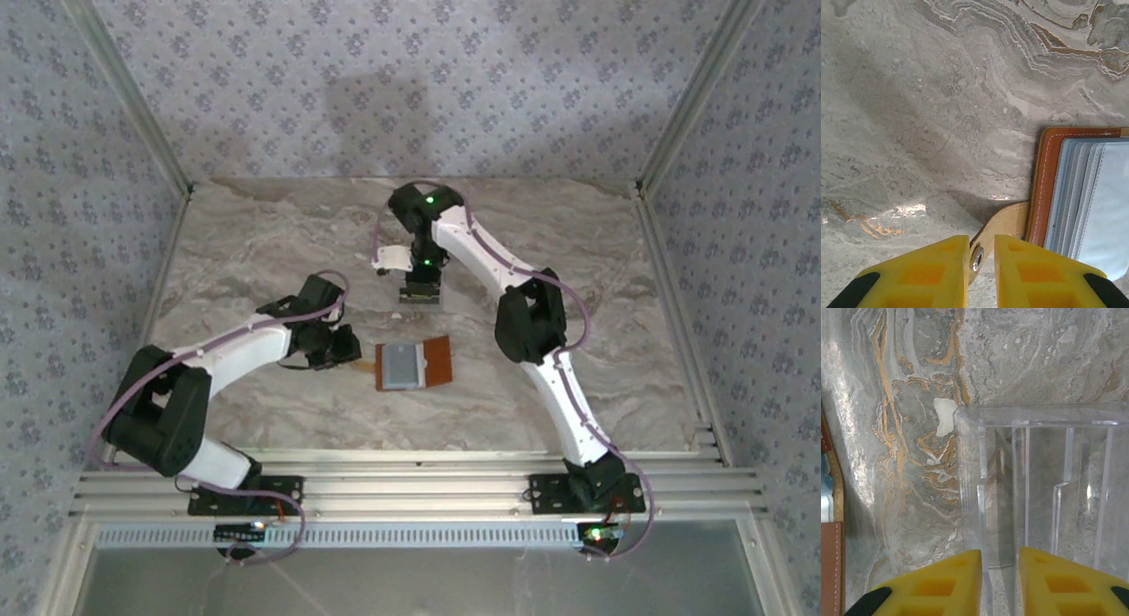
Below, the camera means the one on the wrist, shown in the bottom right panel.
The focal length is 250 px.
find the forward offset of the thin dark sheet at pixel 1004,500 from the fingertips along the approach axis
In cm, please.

Close to 6.0 cm.

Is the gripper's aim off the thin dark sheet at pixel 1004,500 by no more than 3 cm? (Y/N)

Y

